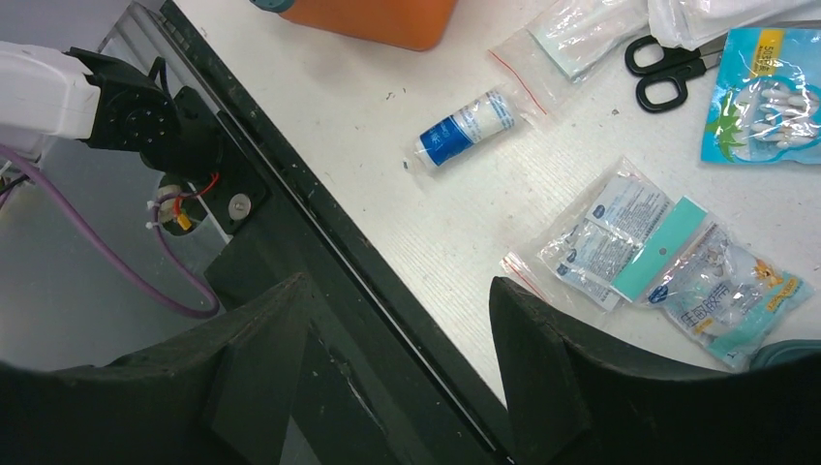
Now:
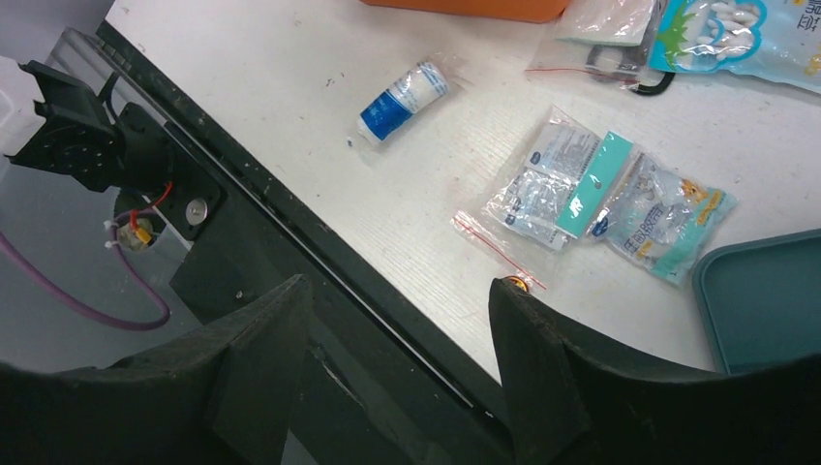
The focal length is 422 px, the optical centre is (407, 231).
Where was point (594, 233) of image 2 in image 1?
[651, 300]
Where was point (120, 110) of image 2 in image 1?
[175, 93]
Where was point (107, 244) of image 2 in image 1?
[148, 225]
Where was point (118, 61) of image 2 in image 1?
[177, 39]
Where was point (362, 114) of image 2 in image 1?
[422, 137]
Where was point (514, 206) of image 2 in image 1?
[569, 258]
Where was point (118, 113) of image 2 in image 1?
[173, 96]
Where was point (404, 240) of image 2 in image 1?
[447, 270]
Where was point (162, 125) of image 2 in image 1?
[214, 113]
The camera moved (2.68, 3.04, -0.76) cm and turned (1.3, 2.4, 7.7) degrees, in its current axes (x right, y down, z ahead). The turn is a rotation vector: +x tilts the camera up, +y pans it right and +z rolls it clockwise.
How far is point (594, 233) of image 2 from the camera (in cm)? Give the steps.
Same point in image 1: (651, 300)
Lens distortion: small
Without the rotation = (651, 300) rotated by (-1.3, -2.4, -7.7) degrees = (636, 277)
Shift in y = 277 - 233 = 44 px
Pixels from centre = 277 - 231 = 46 px
Depth = (focal length * move down - pixels from centre * move ahead) / shift = (422 * 3.04 - 46 * (-0.76)) / 44 = (1282.88 - (-34.96)) / 44 = 1317.84 / 44 = 30.0 cm
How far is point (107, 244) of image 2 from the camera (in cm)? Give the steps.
Same point in image 1: (148, 225)
Lens distortion: small
Without the rotation = (148, 225) rotated by (-1.3, -2.4, -7.7) degrees = (125, 271)
Shift in y = 271 - 244 = 27 px
Pixels from centre = 271 - 231 = 40 px
Depth = (focal length * move down - pixels from centre * move ahead) / shift = (422 * 3.04 - 40 * (-0.76)) / 27 = (1282.88 - (-30.4)) / 27 = 1313.28 / 27 = 48.6 cm
